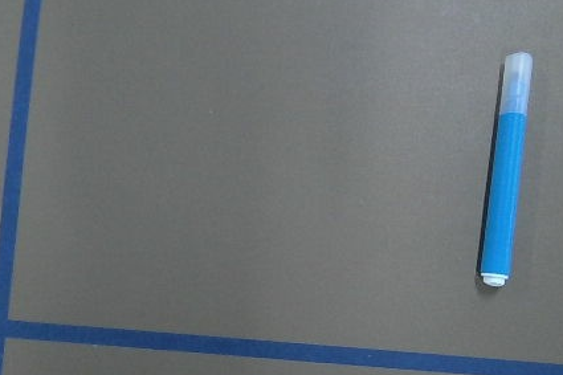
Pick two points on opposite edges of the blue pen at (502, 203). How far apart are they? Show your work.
Actual size ≈ 13.4 cm
Edges: (493, 285), (519, 52)
Size in the image = sqrt((519 - 493)^2 + (285 - 52)^2) = 234 px
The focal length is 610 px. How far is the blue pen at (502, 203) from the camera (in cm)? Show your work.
Depth = focal length * actual size / size in the image = 610 * 13.4 / 234 = 34.9 cm
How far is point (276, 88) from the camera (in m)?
0.360
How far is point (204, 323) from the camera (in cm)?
35.0
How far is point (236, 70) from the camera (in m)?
0.361
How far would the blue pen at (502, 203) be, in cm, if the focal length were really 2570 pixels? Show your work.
Depth = focal length * actual size / size in the image = 2570 * 13.4 / 234 = 147.2 cm
